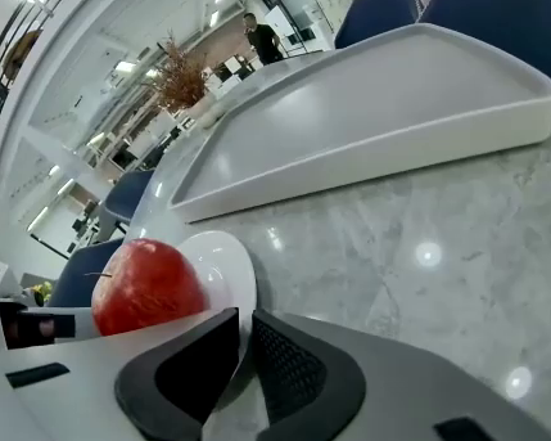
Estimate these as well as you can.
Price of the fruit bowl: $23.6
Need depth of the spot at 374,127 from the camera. Around 13.9 cm.
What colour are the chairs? The chairs are dark blue.
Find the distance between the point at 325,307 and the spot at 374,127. Around 13.5 cm.
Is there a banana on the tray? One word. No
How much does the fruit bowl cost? The fruit bowl costs $23.6.
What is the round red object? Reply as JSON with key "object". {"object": "apple"}
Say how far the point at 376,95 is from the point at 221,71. Around 561.4 cm.
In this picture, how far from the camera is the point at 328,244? Around 11.9 cm.
